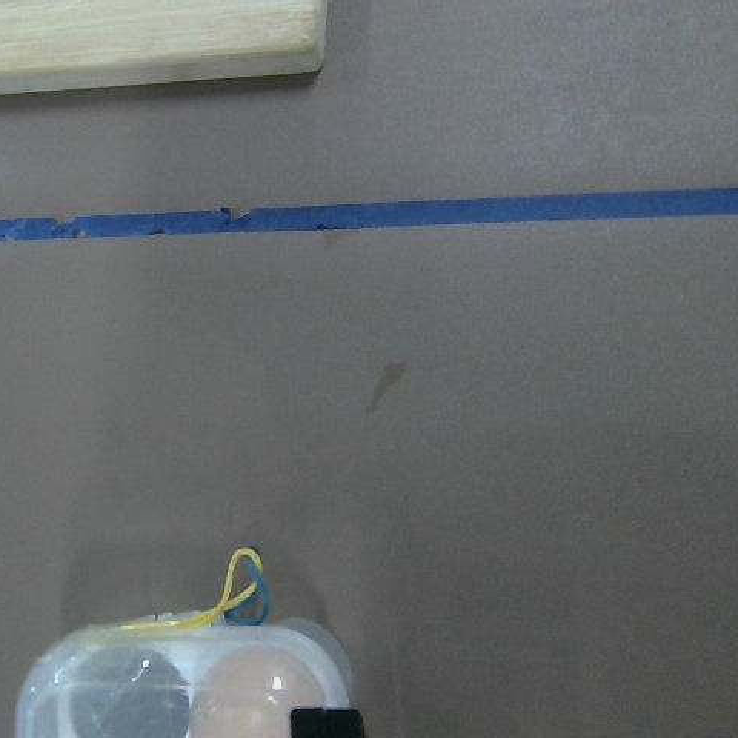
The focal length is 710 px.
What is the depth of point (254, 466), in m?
0.277
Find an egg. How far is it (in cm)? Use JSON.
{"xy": [248, 695], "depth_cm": 21.2}
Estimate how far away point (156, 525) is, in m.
0.282
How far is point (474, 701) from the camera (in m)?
0.245
